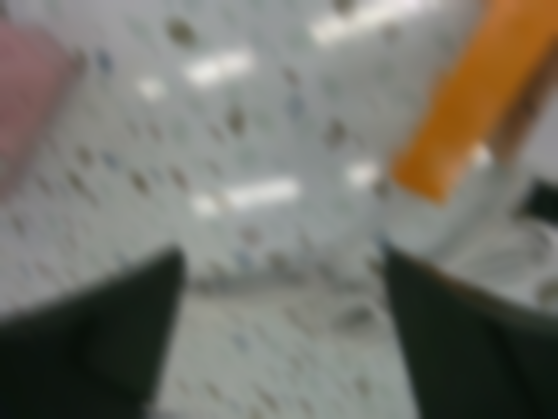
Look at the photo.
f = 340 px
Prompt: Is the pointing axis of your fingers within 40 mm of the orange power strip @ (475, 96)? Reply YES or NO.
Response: NO.

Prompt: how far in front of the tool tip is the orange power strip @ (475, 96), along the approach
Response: 69 mm.

